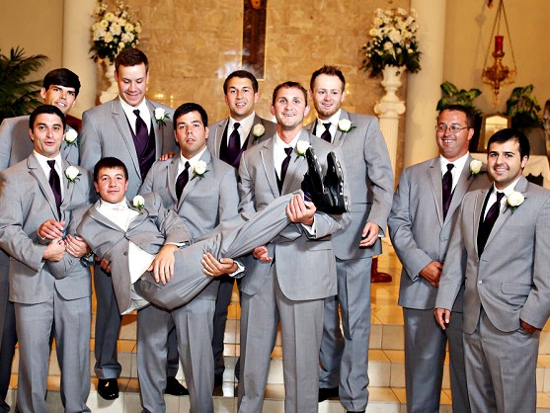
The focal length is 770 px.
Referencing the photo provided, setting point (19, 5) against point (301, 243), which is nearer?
point (301, 243)

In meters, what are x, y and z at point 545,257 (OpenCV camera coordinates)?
(1.19, 0.23, 3.47)

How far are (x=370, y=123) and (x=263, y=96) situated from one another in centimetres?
575

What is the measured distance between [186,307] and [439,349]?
4.43 ft

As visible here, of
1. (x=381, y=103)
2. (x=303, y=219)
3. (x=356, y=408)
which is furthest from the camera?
(x=381, y=103)

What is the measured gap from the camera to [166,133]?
443 cm

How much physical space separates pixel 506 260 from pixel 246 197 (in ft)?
4.19

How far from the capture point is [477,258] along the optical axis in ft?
12.0

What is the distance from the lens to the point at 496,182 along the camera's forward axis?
11.9ft

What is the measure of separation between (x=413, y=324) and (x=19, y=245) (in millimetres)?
2070

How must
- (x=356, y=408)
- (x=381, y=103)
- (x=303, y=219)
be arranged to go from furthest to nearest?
1. (x=381, y=103)
2. (x=356, y=408)
3. (x=303, y=219)

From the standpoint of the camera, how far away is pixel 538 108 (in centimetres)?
1049

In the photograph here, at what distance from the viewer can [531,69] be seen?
10.9m

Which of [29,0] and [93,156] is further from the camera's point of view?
[29,0]

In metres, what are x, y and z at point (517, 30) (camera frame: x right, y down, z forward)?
(3.35, -2.43, 10.91)

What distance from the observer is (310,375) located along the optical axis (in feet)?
12.4

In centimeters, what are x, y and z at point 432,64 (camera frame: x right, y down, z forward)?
(195, -175, 972)

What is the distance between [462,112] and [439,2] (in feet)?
20.5

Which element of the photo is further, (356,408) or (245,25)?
(245,25)

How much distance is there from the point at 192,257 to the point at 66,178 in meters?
0.82

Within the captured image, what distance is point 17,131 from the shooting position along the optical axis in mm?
4229

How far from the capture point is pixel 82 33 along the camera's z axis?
9.48m

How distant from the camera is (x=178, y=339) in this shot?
3999 millimetres
